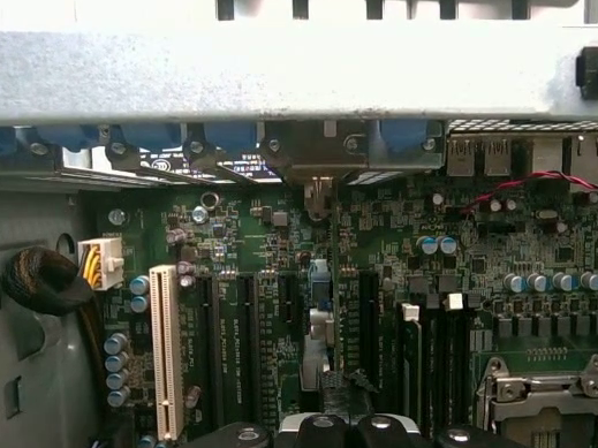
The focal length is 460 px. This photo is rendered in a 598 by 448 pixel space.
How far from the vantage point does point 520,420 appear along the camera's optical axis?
228 mm

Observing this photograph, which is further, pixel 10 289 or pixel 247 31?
pixel 10 289

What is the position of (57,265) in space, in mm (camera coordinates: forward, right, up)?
(190, -99, -17)

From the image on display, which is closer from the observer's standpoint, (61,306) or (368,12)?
(61,306)

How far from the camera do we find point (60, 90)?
0.262 feet

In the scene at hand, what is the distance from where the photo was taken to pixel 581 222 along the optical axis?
22.7cm

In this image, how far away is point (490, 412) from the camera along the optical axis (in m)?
0.227

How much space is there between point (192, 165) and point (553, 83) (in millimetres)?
87

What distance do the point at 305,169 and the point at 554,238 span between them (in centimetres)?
17.1

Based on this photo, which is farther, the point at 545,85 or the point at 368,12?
the point at 368,12

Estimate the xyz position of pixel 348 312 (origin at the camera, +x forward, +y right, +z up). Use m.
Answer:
(0.229, 0.025, -0.045)

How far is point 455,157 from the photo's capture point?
0.212 m

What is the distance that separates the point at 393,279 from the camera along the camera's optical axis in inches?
9.03

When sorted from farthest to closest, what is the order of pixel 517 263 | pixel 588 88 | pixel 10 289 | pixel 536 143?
pixel 517 263 → pixel 536 143 → pixel 10 289 → pixel 588 88

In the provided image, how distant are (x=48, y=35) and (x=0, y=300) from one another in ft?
0.422

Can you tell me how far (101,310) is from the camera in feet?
0.760

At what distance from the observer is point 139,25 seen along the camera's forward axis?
0.260 ft

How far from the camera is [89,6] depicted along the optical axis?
9.62 inches

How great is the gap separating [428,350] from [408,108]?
17.7cm

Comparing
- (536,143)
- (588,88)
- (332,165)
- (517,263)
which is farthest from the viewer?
(517,263)

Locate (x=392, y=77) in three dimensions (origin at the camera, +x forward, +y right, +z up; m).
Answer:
(0.079, 0.016, 0.025)

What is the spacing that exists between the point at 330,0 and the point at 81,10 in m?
0.130

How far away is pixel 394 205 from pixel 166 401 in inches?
5.87
